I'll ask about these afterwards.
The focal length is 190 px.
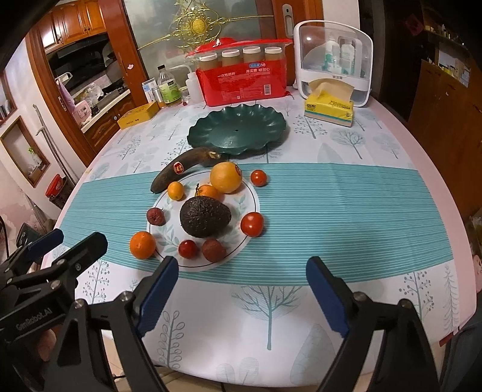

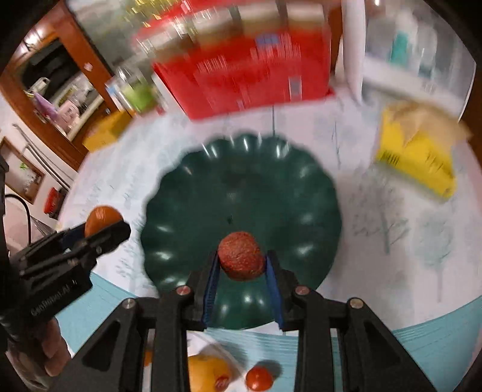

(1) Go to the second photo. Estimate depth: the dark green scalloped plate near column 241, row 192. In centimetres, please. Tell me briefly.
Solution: Looks like 22.5 cm.
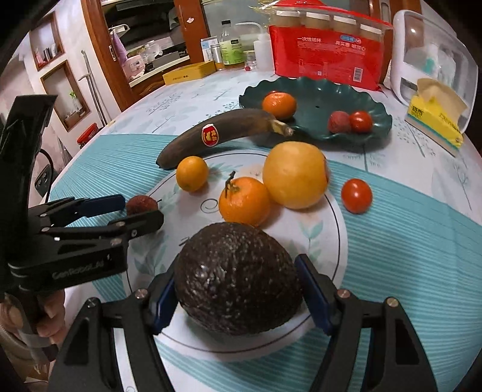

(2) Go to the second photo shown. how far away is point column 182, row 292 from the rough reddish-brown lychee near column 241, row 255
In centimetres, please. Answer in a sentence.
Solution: It's about 4.0 cm.
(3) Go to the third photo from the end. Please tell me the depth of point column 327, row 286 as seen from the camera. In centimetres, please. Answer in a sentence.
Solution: It's 8.2 cm away.
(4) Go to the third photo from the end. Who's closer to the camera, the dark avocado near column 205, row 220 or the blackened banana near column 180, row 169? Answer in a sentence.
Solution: It looks like the dark avocado is nearer.
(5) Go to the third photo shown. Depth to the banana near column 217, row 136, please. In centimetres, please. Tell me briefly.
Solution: Around 18.6 cm.
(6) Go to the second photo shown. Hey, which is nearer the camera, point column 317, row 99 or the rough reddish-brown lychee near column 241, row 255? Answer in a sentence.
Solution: The rough reddish-brown lychee near column 241, row 255 is the nearer one.
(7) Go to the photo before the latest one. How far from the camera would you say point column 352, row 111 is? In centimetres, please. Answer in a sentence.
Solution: I'd estimate 25.2 cm.
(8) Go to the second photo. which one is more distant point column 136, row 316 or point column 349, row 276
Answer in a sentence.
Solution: Point column 349, row 276 is deeper.
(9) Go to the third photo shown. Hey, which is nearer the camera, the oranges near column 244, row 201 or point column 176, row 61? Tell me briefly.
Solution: Going with the oranges near column 244, row 201.
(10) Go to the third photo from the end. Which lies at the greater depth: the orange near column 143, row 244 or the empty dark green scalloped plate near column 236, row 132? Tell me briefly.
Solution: Farther: the empty dark green scalloped plate
